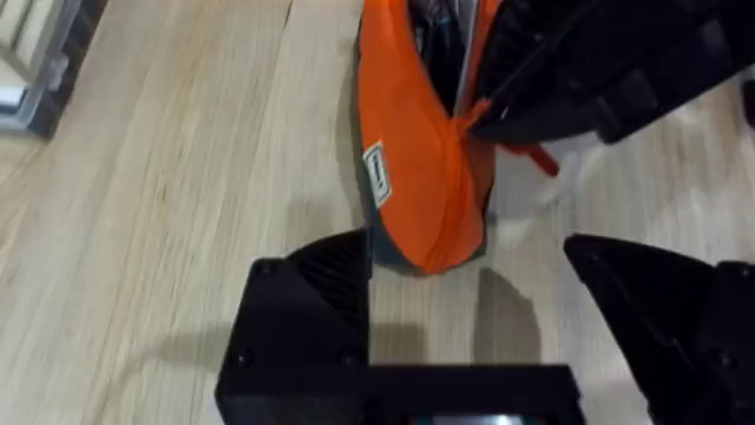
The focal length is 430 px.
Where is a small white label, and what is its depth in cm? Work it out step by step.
Location: (373, 158)
Edges: (371, 147), (383, 203)
Size in the image = √((383 - 371)² + (203 - 147)²) = 57 px
Actual size ≈ 3.4 cm
Distance from the camera = focal length · actual size / size in the image = 430 · 3.4 / 57 = 25.6 cm
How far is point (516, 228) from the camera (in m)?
0.324
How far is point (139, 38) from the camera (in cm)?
33.5
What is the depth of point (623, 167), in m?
0.353
